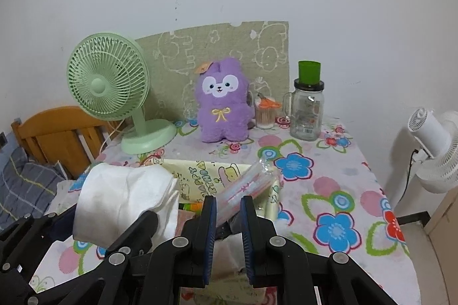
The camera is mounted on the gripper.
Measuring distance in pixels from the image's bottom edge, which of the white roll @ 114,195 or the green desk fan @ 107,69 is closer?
the white roll

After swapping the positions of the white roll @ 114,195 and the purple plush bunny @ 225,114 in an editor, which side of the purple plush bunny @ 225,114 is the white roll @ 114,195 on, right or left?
right

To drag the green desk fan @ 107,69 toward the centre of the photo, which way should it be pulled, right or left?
right

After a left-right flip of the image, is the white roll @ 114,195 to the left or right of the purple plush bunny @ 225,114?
right

